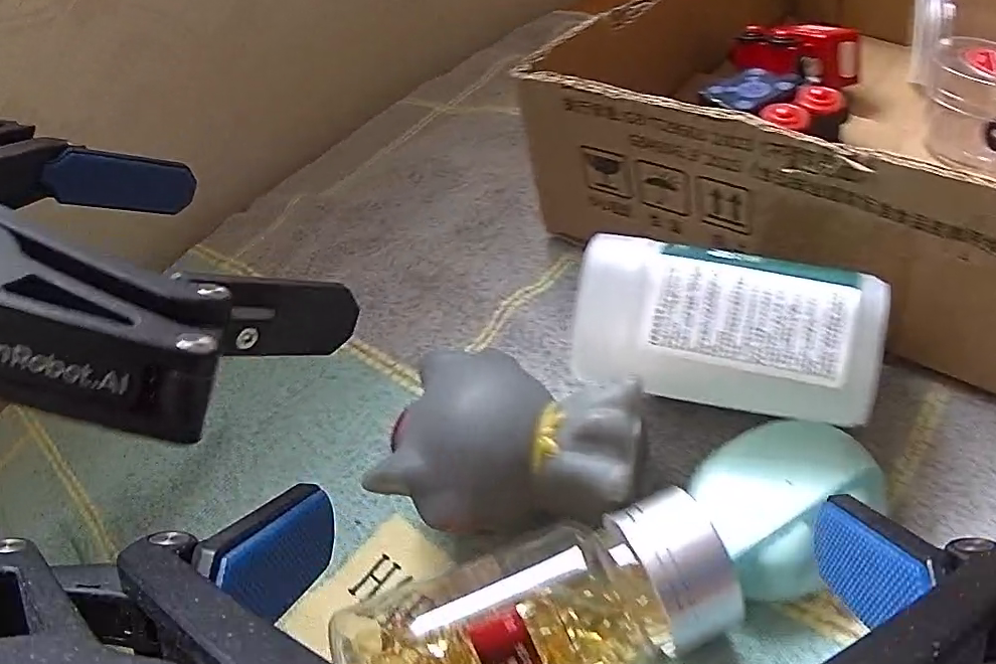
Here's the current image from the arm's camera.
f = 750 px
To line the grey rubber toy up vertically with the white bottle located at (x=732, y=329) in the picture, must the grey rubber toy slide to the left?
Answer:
no
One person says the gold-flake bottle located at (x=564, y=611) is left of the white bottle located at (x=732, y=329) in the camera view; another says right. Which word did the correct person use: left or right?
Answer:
left
